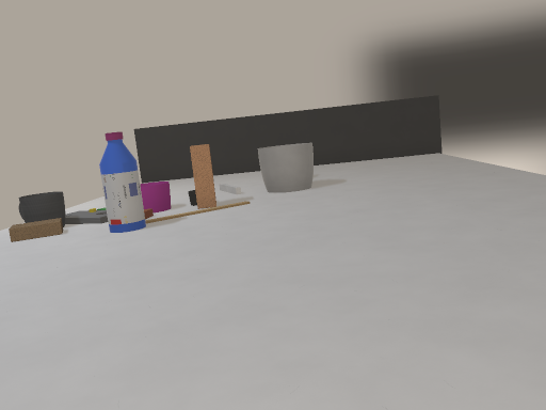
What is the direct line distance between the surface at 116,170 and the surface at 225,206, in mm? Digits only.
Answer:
254
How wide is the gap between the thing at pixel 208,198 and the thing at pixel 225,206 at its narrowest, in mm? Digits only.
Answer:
26
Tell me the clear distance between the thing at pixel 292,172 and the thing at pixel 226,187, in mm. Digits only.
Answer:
61
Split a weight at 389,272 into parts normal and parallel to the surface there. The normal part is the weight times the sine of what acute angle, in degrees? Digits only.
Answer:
90
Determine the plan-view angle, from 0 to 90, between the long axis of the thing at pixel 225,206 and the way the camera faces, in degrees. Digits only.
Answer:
58
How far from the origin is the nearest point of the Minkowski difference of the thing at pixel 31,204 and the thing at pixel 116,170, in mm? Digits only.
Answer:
151
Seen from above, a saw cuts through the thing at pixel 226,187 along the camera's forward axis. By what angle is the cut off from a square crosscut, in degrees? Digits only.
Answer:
69
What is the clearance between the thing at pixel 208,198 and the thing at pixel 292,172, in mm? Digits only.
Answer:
147
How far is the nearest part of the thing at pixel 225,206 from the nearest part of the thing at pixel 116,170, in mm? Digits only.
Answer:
8
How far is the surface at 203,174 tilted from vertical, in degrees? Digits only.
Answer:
0
